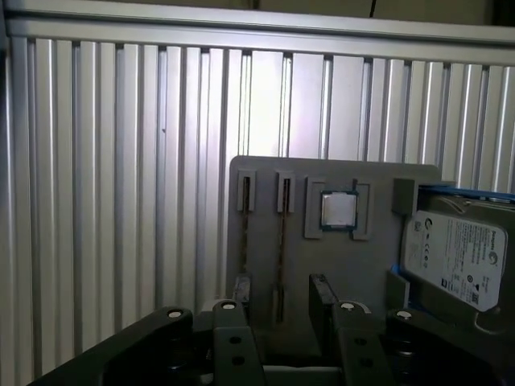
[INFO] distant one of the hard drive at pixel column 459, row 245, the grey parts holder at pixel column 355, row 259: grey parts holder
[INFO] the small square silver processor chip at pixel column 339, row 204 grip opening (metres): 0.033
